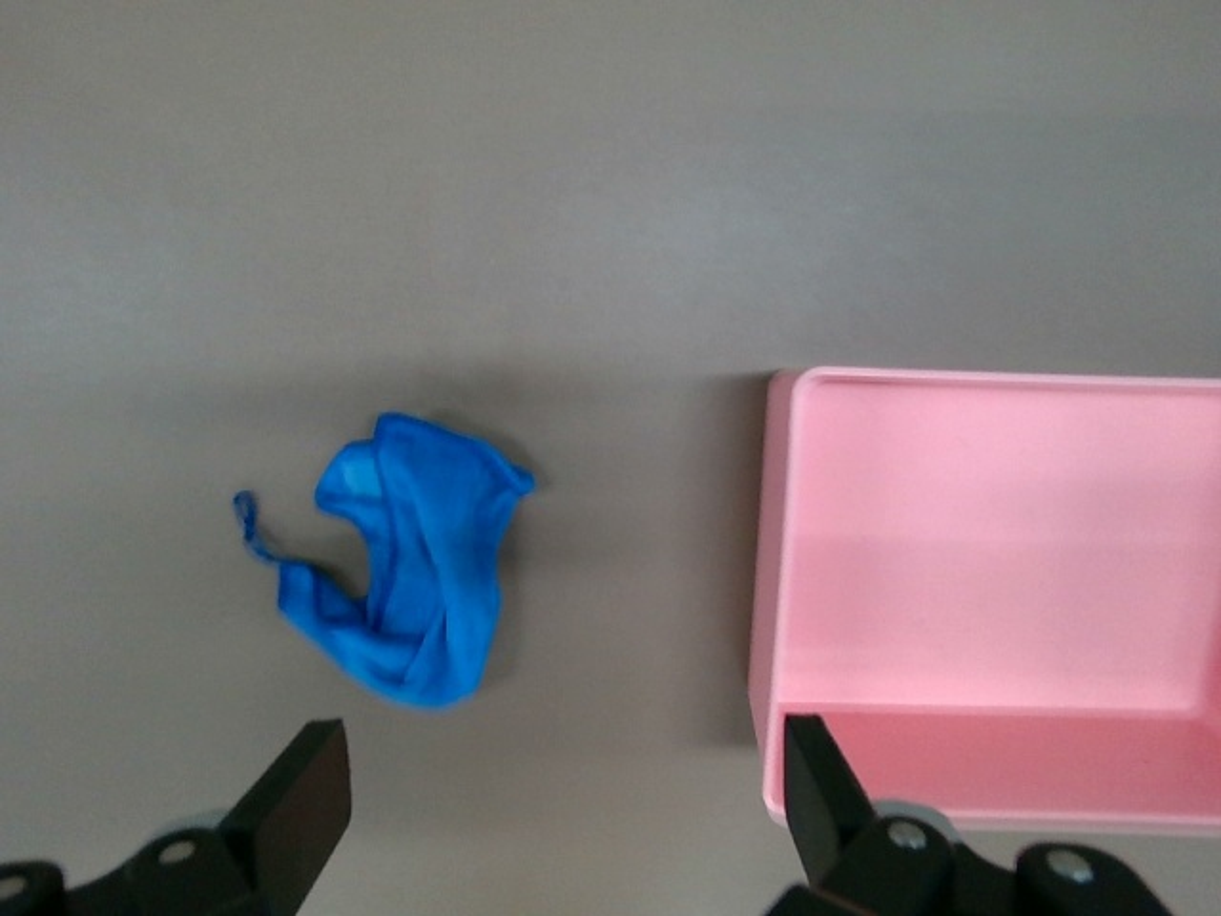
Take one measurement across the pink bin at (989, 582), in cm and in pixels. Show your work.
Physical size: about 25.5 cm
Edge pixels: (983, 821), (995, 374)
Size in the image = sqrt((995 - 983)^2 + (821 - 374)^2) = 447 px
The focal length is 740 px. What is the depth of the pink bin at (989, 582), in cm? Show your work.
Depth = focal length * physical size / size in the image = 740 * 25.5 / 447 = 42.2 cm
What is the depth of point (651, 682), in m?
0.49
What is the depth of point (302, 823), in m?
0.13
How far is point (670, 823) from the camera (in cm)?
51.0
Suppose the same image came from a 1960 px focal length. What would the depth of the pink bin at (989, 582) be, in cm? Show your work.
Depth = focal length * physical size / size in the image = 1960 * 25.5 / 447 = 111.8 cm
